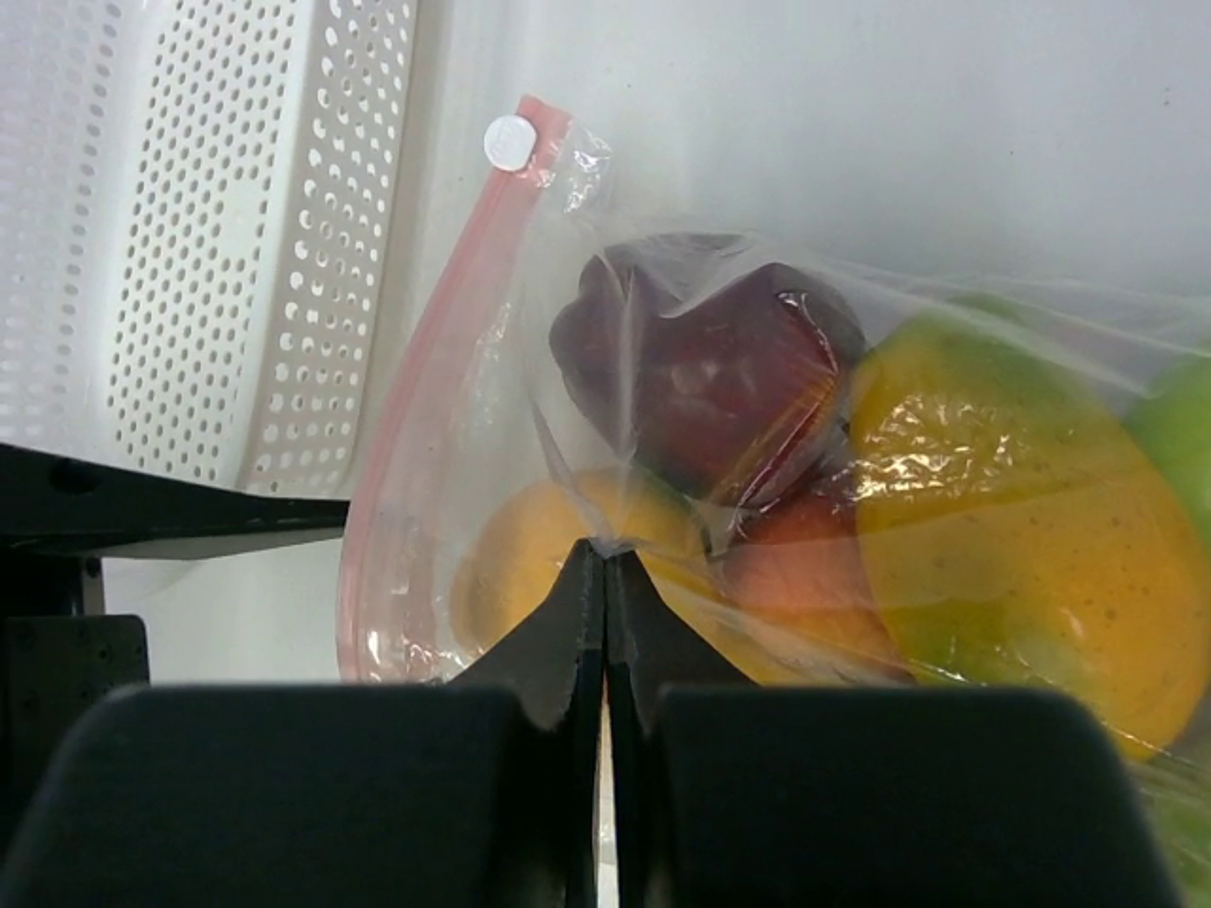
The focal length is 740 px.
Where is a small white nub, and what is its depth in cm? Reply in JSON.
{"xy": [511, 137], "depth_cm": 21.3}
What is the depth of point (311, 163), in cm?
26.8
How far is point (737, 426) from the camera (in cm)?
18.5
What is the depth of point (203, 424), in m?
0.38
